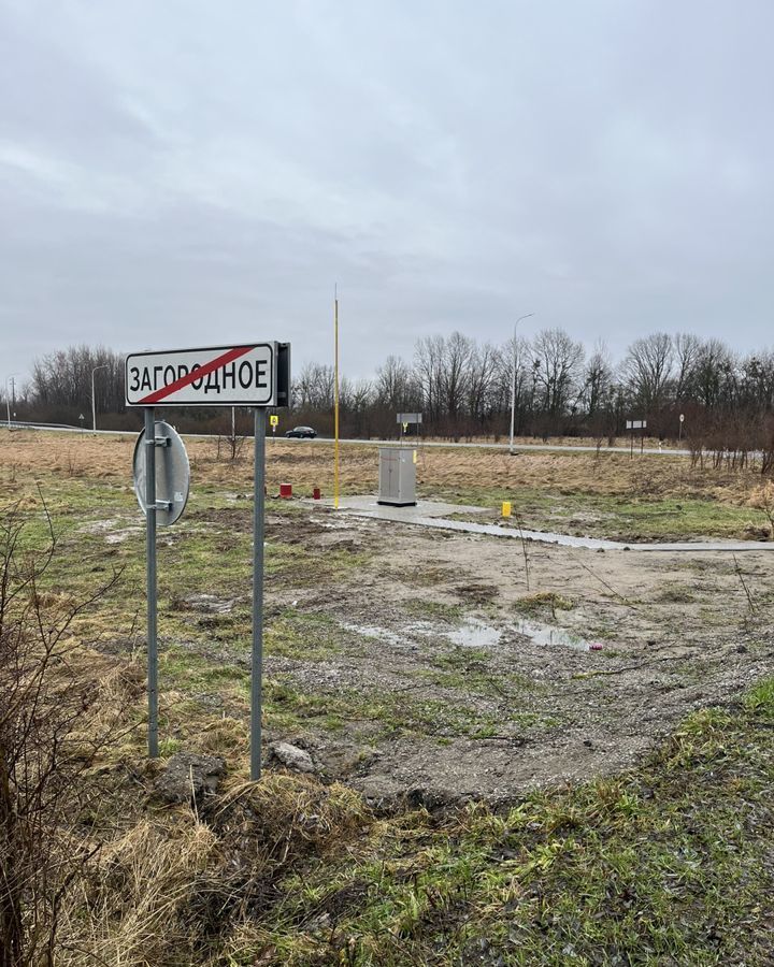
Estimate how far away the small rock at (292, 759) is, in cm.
422.7
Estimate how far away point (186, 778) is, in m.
3.807
